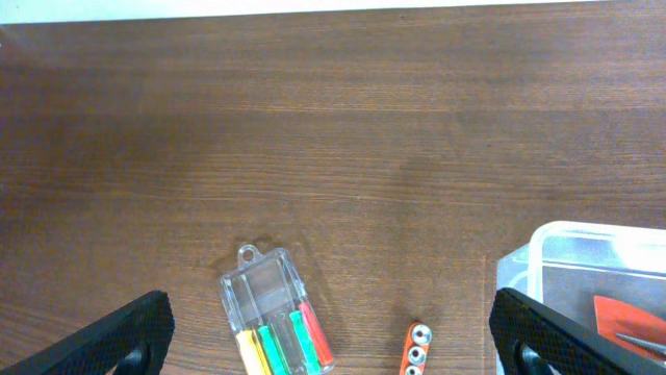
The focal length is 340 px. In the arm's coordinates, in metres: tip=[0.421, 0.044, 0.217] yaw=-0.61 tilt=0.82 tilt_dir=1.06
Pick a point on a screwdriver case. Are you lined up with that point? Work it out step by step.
Screwdriver case: pixel (281, 339)
Where the gripper would land, going straight down: (359, 314)
Error right in the picture ~ -0.069 m
Error up in the picture ~ -0.021 m
Picture right, in the arm's axes = (cos(yaw), sin(yaw)) = (cos(-0.61), sin(-0.61)) = (0.820, -0.573)
Picture up, in the arm's axes = (-sin(yaw), cos(yaw)) = (0.573, 0.820)
Move = error right * picture right + error up * picture up = -0.069 * (0.820, -0.573) + (-0.021) * (0.573, 0.820) = (-0.069, 0.022) m
Goal = tip + move = (0.421, 0.044) + (-0.069, 0.022) = (0.352, 0.066) m
Distance to move = sqrt((-0.069)**2 + 0.022**2) = 0.072 m
Lined up (within 0.02 m)? 0.072 >= 0.02, so no
